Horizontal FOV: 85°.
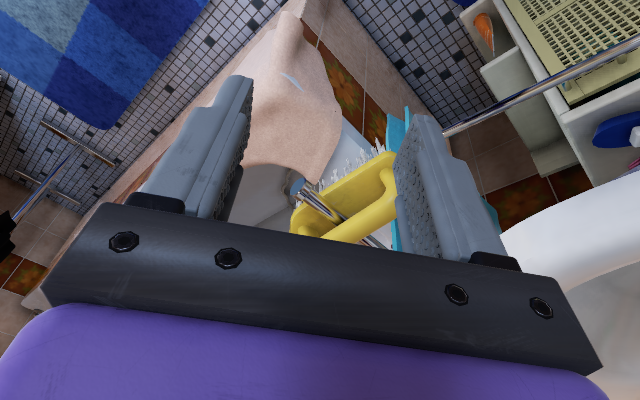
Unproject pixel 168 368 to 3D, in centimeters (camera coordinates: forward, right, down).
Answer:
(4.6, -2.0, 2.2)

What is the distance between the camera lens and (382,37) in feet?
3.264

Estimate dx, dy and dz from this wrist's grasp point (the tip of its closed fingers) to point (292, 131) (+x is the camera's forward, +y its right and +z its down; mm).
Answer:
(481, -54, -92)

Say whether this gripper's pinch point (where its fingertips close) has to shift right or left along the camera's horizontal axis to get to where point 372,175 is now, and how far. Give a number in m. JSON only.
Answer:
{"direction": "right", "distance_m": 0.050}

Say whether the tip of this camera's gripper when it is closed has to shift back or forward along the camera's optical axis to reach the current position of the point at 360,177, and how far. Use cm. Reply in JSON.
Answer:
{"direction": "forward", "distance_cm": 20.7}

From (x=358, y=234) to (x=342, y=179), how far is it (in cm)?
6.2

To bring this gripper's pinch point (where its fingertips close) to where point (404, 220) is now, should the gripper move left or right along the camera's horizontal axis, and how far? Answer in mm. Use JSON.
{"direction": "right", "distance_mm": 27}

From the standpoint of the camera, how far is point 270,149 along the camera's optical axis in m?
0.670

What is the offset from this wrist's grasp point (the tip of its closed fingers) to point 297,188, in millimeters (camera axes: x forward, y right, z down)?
(181, -25, 21)

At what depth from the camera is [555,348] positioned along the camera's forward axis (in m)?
0.062

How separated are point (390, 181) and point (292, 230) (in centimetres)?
13.4

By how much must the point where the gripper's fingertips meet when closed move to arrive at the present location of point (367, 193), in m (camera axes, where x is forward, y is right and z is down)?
(0.222, 0.047, 0.025)

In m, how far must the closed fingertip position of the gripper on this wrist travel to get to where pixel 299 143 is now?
0.507

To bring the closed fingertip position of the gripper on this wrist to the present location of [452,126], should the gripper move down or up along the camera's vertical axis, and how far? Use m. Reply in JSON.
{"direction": "up", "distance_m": 0.057}

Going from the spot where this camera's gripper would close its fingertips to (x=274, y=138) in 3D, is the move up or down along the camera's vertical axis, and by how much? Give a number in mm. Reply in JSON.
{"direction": "up", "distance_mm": 82}

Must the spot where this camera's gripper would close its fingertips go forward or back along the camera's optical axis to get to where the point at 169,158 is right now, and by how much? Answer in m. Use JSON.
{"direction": "back", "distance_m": 0.058}

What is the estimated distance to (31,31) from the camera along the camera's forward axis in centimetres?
109.0

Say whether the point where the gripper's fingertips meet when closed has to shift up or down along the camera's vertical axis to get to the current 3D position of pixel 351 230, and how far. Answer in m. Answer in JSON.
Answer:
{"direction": "down", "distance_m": 0.062}

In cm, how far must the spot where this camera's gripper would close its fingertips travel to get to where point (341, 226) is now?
20.6

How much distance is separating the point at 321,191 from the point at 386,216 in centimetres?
8.4
